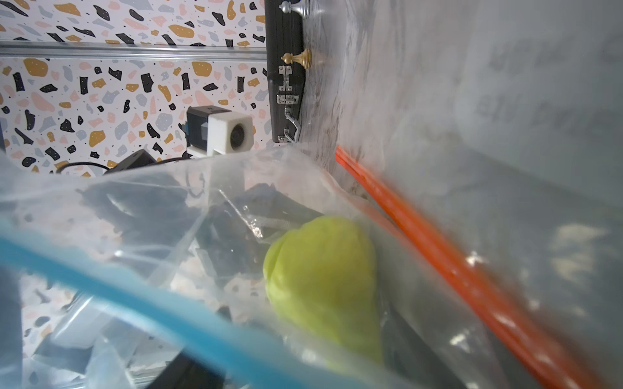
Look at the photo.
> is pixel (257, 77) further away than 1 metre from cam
no
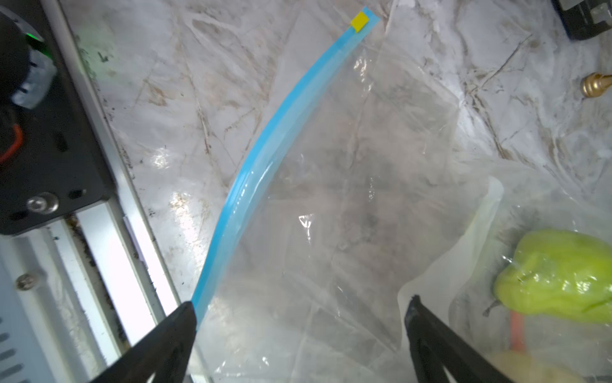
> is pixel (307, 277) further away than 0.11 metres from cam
yes
